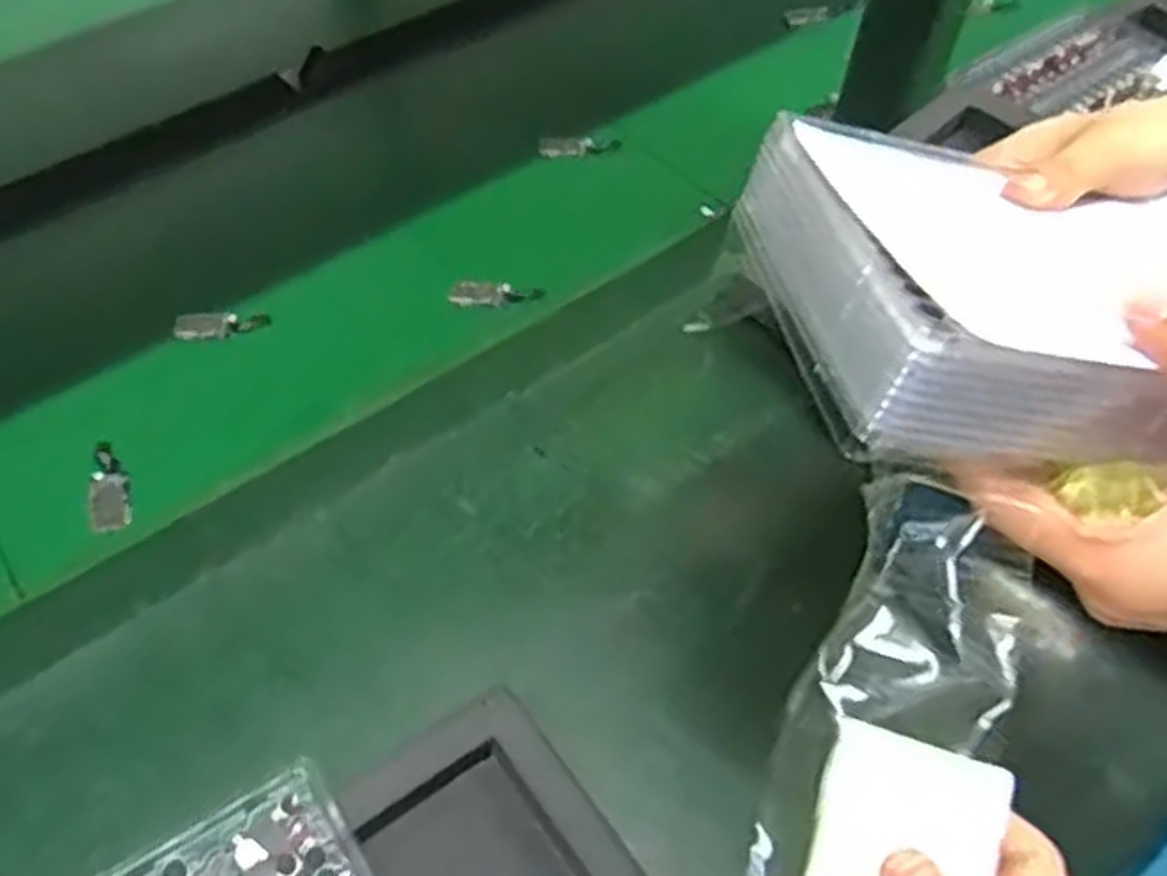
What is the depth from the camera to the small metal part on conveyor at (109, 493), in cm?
57.1
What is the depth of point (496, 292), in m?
0.654
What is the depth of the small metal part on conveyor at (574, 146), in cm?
74.7
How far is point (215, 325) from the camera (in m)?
0.648
